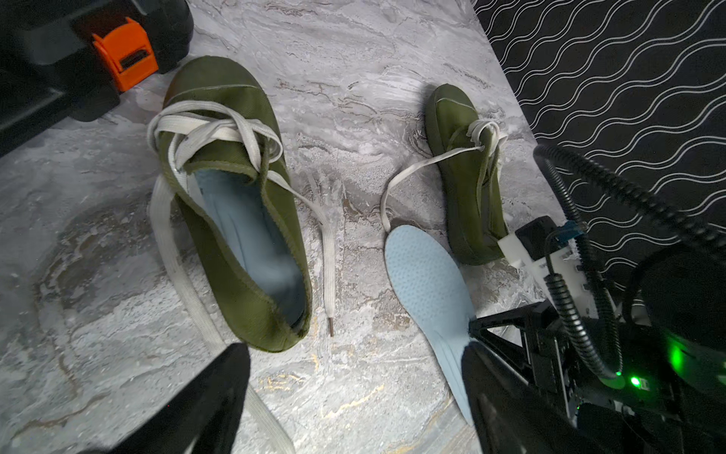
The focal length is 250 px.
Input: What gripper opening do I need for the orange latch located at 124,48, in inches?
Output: 1.5 in wide.
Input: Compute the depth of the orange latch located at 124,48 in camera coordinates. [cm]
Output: The camera is 19.7 cm from the orange latch located at 124,48.
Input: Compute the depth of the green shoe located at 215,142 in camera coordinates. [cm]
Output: Roughly 18.1 cm from the viewpoint.
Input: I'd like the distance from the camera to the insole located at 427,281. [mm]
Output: 324 mm.
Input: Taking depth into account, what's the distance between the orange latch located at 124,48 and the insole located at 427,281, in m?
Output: About 0.359 m, straight-line.
